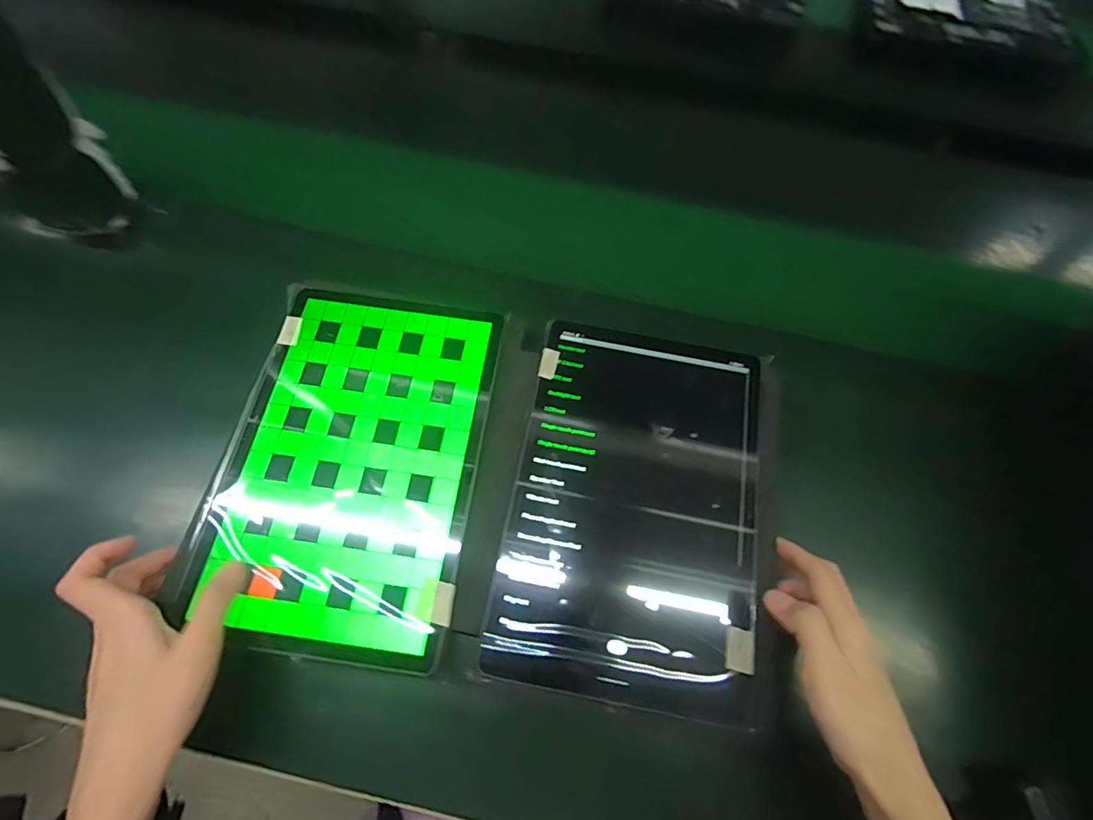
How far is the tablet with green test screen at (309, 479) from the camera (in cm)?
34.4
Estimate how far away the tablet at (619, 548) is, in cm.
34.3
